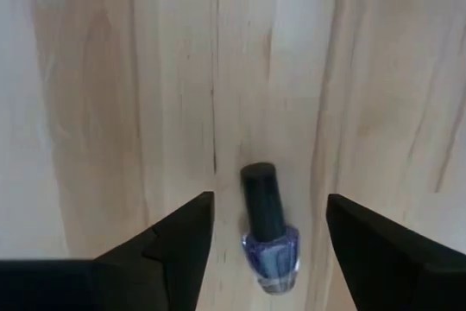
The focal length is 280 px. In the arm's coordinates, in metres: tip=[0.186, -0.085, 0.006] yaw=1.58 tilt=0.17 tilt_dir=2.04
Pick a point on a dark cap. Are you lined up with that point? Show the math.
Dark cap: at (269, 232)
Going straight down, the gripper lands at: (264, 192)
Error right in the picture ≈ 0.002 m
Error up in the picture ≈ -0.018 m
Picture right, in the arm's axes = (cos(yaw), sin(yaw)) = (cos(1.58), sin(1.58)) = (-0.009, 1.000)
Picture up, in the arm's axes = (-sin(yaw), cos(yaw)) = (-1.000, -0.009)
Move = error right × picture right + error up × picture up = 0.002 × (-0.009, 1.000) + (-0.018) × (-1.000, -0.009) = (0.018, 0.002) m
Target = tip + move = (0.186, -0.085) + (0.018, 0.002) = (0.204, -0.083) m
Length of the move = √(0.018² + 0.002²) = 0.018 m
Lined up (within 0.02 m)? 0.018 < 0.02, so yes
